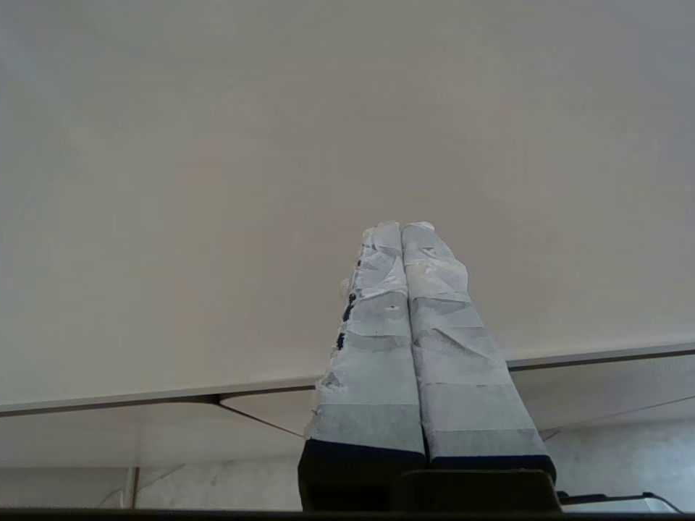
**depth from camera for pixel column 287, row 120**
Its depth is about 263mm.

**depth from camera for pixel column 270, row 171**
Its depth is about 251mm.

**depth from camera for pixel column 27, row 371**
Its depth is about 216mm.

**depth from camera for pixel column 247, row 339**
Its depth is about 215mm.

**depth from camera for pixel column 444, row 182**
Its depth is about 242mm.

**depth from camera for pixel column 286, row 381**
Its depth is about 207mm.

